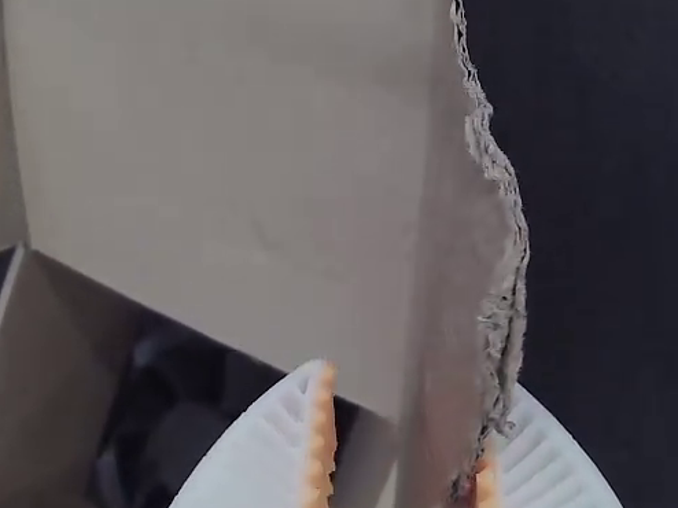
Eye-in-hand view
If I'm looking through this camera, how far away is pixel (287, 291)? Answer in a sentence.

I'd estimate 20.8 centimetres.

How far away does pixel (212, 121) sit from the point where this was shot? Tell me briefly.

Somewhere near 20.2 centimetres.

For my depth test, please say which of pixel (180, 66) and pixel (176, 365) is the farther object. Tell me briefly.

Pixel (176, 365), by depth.

